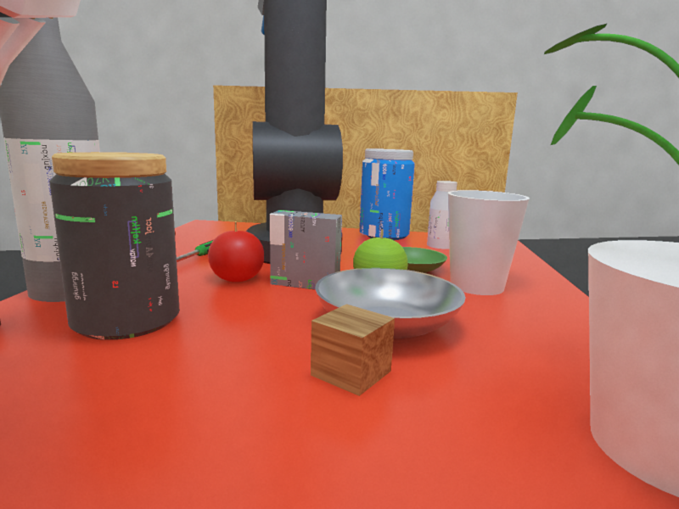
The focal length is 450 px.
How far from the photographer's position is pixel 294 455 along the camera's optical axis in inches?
9.15

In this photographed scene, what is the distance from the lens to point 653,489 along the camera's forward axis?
8.57 inches

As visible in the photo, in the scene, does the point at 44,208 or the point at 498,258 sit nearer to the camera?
the point at 44,208

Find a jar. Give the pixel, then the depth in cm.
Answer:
(115, 243), 33.0 cm

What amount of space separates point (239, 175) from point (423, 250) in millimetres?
515

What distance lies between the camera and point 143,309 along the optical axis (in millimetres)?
352

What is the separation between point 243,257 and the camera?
1.549ft

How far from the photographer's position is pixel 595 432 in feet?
0.825

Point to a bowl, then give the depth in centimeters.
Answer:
[395,297], 44.1 centimeters

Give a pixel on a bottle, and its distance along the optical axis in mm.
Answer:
(440,215), 673 mm

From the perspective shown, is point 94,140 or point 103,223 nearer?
point 103,223

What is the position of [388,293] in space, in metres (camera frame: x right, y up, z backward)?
(0.049, -0.038, -0.444)

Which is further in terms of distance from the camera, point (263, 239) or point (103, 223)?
point (263, 239)

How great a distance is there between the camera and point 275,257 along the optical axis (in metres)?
0.484

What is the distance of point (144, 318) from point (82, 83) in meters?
0.233

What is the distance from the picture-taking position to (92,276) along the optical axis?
0.333 metres

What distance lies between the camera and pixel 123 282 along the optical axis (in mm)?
339

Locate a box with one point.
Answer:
(304,248)

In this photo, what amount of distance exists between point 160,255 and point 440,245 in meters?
0.442

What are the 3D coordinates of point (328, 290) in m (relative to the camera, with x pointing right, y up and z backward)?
(-0.011, -0.033, -0.414)

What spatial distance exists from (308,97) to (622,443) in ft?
1.530
